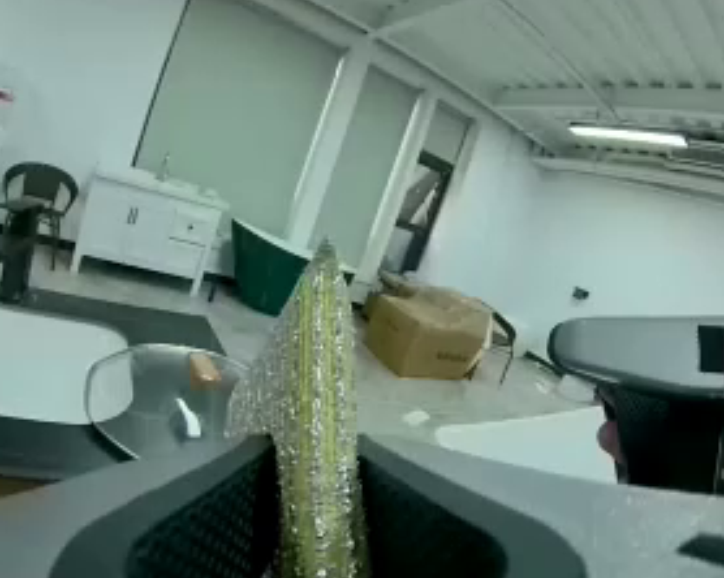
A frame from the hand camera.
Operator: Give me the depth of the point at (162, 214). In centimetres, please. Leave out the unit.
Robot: 263.2
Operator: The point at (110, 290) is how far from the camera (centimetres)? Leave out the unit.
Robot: 245.3
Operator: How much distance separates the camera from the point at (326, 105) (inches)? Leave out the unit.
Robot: 143.4
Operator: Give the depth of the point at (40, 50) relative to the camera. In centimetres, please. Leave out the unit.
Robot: 212.7
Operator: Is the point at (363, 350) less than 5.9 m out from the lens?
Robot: yes
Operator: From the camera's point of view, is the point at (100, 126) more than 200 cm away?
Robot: yes
